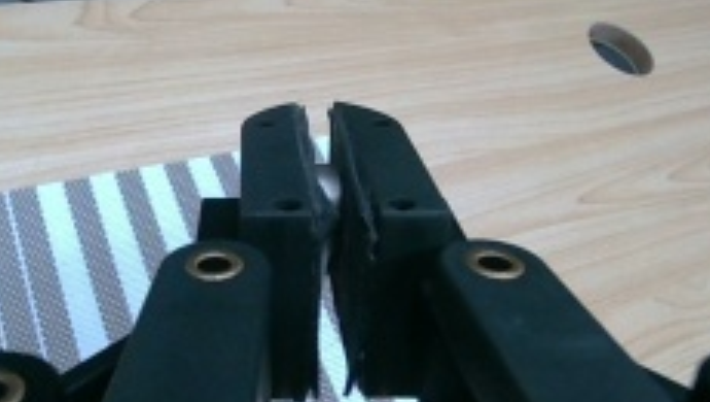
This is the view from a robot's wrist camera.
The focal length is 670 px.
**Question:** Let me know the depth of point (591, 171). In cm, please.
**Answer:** about 40 centimetres

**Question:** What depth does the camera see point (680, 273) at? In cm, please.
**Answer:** about 38 centimetres

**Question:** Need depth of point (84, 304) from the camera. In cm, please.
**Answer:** about 25 centimetres

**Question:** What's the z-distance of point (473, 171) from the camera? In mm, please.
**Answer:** about 368 millimetres

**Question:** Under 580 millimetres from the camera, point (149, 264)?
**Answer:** yes

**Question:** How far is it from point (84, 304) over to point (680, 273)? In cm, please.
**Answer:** about 30 centimetres

